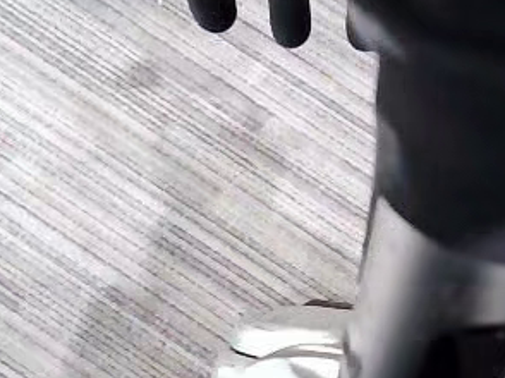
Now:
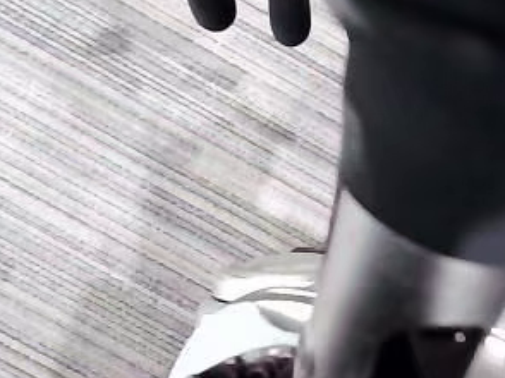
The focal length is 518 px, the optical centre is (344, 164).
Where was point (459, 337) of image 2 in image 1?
on the gripper
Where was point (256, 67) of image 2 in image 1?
[283, 110]
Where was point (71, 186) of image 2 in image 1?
[88, 218]
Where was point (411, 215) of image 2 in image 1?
on the gripper
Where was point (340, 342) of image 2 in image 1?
on the gripper
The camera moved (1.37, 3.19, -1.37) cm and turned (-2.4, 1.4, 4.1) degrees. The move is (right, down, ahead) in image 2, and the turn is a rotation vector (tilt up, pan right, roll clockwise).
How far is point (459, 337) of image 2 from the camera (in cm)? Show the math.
In image 1: it moves with the camera, so can't triangulate
Depth by eye ≈ 7.7 cm
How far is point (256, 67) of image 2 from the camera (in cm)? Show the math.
In image 1: (283, 110)
Lens distortion: small
With the camera's turn undone = (283, 110) rotated by (2.4, -1.4, -4.1) degrees = (265, 93)
Shift in y = 93 - 67 = 26 px
Pixels from centre = 93 - 164 = -71 px
Depth = (focal length * move down - pixels from centre * move ahead) / shift = (518 * 3.19 - (-71) * (-1.37)) / 26 = (1652.42 - 97.27) / 26 = 1555.15 / 26 = 59.8 cm
